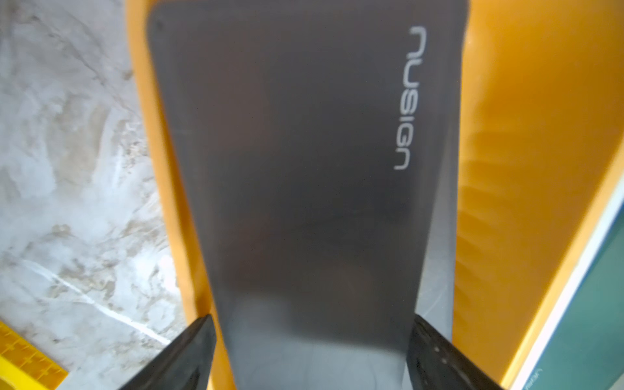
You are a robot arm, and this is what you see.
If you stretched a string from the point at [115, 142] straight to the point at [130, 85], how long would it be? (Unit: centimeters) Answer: approximately 3.3 cm
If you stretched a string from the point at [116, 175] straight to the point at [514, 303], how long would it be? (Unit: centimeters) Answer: approximately 23.3 cm
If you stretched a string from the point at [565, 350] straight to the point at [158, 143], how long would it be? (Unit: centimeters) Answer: approximately 21.9 cm
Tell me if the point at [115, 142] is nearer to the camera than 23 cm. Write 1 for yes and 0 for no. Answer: 1
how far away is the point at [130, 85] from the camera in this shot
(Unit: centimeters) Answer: approximately 12.0 cm
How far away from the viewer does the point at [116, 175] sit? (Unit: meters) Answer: approximately 0.137 m
